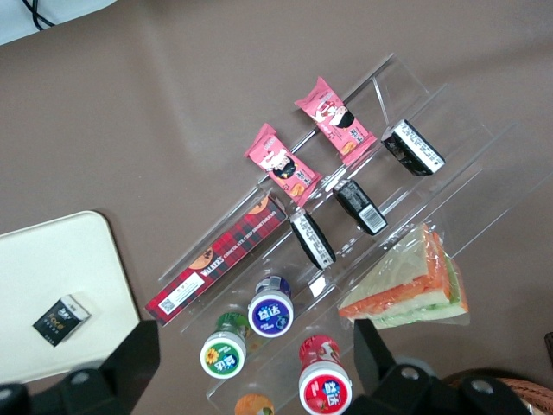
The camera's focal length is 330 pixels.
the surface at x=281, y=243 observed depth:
21.9 in
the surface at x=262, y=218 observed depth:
17.6 in
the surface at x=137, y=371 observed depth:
4.7 in
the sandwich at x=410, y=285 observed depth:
12.8 in
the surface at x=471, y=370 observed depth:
22.6 in
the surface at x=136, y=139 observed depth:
21.9 in
